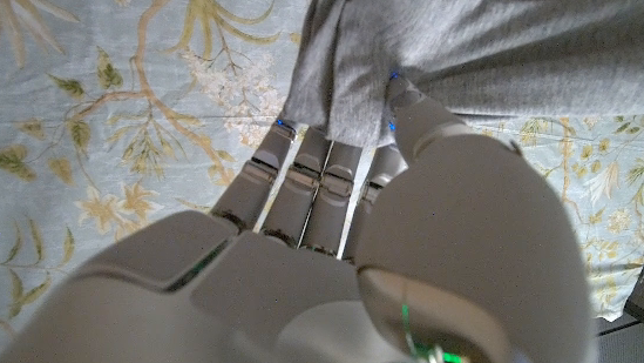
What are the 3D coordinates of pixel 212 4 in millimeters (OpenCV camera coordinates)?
(-139, -211, 351)

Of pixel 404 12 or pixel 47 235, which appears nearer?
pixel 404 12

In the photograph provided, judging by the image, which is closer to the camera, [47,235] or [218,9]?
[218,9]

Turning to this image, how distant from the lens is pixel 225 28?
36.1 cm

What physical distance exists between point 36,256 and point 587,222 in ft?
3.59

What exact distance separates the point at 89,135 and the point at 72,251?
0.571 ft

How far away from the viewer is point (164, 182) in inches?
16.06

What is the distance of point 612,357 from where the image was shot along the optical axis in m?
1.27

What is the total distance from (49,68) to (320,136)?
0.41 meters

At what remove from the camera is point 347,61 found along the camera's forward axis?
0.12 meters

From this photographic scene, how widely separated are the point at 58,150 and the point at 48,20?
0.482 ft

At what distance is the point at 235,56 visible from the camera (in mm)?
372

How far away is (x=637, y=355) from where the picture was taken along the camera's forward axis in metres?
1.27

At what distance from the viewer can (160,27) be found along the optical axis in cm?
35.0

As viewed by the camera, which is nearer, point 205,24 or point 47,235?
point 205,24

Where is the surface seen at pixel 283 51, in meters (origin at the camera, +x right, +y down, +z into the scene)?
(-0.053, -0.171, 0.379)

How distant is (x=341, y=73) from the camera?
0.411ft

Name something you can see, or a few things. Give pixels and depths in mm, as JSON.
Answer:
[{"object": "curtain", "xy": [99, 73], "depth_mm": 355}]
